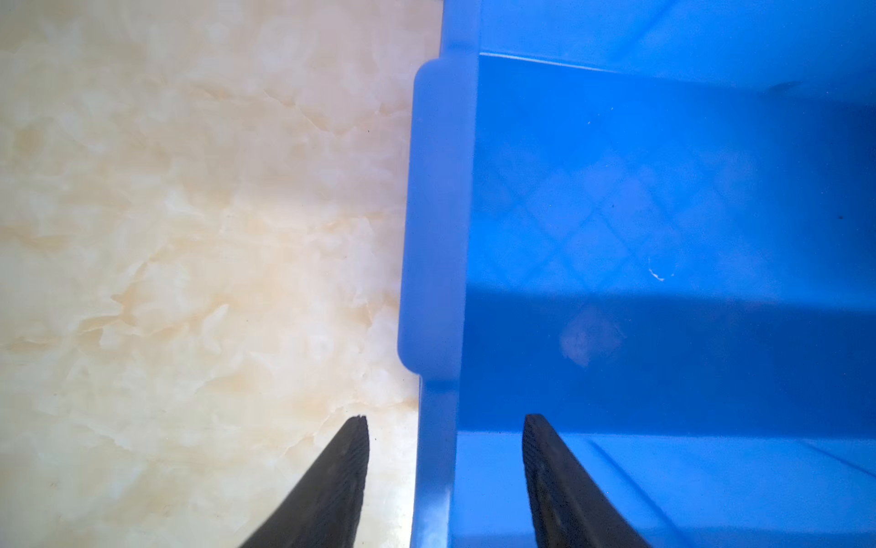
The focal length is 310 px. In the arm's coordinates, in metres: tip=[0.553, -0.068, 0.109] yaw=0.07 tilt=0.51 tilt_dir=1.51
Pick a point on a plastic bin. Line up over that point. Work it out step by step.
Plastic bin: pixel (640, 276)
Where the gripper would land: (438, 441)
Offset right in the image ~ 0.139 m
Offset up in the image ~ 0.046 m
Image right, in the arm's axes = (cos(yaw), sin(yaw)) = (cos(0.07), sin(0.07)) = (0.998, 0.070)
Image up, in the arm's axes = (-sin(yaw), cos(yaw)) = (-0.070, 0.998)
Move = offset right * image right + offset up * image up = 0.139 * (0.998, 0.070) + 0.046 * (-0.070, 0.998) = (0.136, 0.056) m
Target = tip + move = (0.553, -0.068) + (0.136, 0.056) = (0.689, -0.012) m
Distance to move = sqrt(0.136**2 + 0.056**2) = 0.147 m
Lined up before the move (within 0.02 m)? 0.147 >= 0.02, so no
